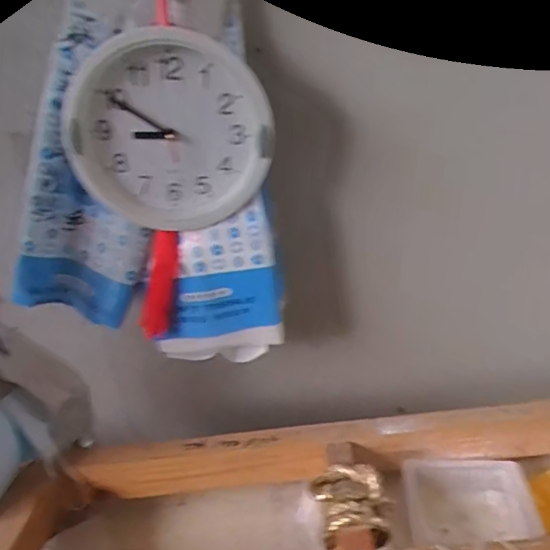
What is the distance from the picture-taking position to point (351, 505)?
1.256 ft

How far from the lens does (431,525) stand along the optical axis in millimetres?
440

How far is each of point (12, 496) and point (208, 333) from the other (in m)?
0.214

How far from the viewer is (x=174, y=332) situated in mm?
486

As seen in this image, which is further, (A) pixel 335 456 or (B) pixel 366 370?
(B) pixel 366 370

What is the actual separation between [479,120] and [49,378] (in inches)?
21.85

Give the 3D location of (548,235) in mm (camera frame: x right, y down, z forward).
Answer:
(343, -49, 641)

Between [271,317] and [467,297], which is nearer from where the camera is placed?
[271,317]

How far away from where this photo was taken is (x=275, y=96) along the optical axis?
493 millimetres

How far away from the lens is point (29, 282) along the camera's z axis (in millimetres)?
450

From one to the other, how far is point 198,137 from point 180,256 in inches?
4.15

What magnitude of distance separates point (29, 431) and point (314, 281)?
328mm

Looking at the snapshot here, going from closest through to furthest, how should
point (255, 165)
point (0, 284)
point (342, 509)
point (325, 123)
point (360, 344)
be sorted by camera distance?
point (342, 509)
point (255, 165)
point (0, 284)
point (325, 123)
point (360, 344)

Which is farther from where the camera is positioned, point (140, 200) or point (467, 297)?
point (467, 297)

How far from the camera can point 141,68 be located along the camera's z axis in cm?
39.1

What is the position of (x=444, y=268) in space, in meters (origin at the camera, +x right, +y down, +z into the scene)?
(0.215, -0.008, 0.647)

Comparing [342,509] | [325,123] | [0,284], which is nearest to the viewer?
[342,509]

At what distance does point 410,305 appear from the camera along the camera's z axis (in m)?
0.650

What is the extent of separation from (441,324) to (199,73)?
441 mm

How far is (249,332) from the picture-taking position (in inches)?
19.26

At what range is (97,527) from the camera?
1.570 feet

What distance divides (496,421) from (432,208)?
26.3 cm

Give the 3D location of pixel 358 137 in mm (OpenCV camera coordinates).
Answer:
(92, -151, 565)
